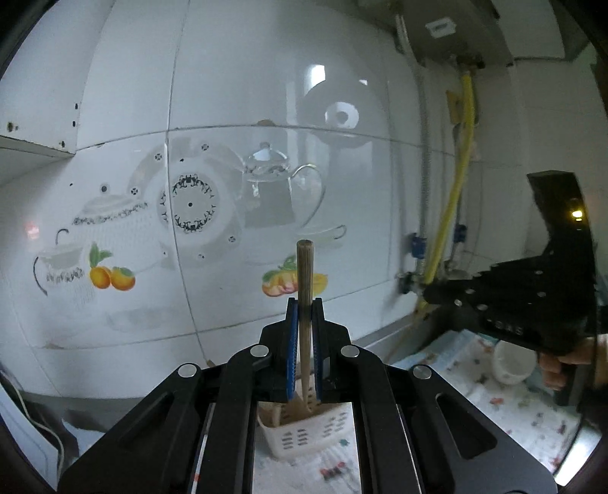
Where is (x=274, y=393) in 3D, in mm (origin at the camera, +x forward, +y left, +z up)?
(66, 11, -49)

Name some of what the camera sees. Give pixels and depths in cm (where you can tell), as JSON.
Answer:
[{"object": "white slotted utensil holder", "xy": [304, 437], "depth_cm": 24.4}, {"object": "wooden chopstick", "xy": [305, 270], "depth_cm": 11.1}, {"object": "white bowl", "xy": [513, 365]}]

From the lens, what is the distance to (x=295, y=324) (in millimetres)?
99

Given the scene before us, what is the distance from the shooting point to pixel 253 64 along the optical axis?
22.0 centimetres

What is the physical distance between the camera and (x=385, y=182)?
0.357 m

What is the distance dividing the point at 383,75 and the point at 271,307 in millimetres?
418

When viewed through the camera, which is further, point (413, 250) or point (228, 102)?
point (413, 250)

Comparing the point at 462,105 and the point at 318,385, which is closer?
the point at 318,385

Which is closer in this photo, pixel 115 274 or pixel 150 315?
pixel 115 274

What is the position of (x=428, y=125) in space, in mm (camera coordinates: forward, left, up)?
(382, -247, 243)

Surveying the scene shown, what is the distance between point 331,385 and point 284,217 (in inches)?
9.49

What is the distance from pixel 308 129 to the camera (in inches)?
10.89

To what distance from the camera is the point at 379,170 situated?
13.61 inches

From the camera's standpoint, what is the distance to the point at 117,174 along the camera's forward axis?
18.5cm

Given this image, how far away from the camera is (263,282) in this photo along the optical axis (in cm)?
29.9

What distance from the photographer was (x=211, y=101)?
21.4 cm

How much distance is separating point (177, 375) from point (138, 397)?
0.343m

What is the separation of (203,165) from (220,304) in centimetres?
17.0
